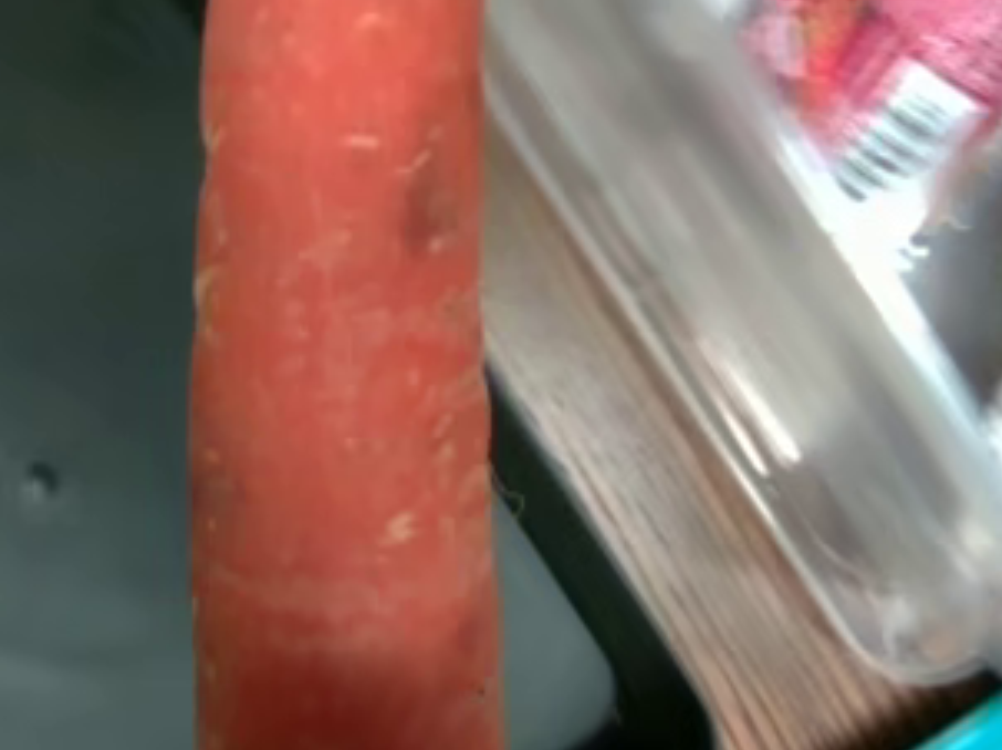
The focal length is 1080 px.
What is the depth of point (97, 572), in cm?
24.0
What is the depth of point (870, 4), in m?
0.210
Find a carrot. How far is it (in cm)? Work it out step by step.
Pixel: (340, 409)
Edges: (195, 507), (487, 500)
Size in pixels = sqrt((487 - 195)^2 + (507 - 500)^2) = 292 px
True size: about 2.2 cm
Distance = focal length * true size / size in pixels = 1080 * 2.2 / 292 = 8.1 cm
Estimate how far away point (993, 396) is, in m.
0.241
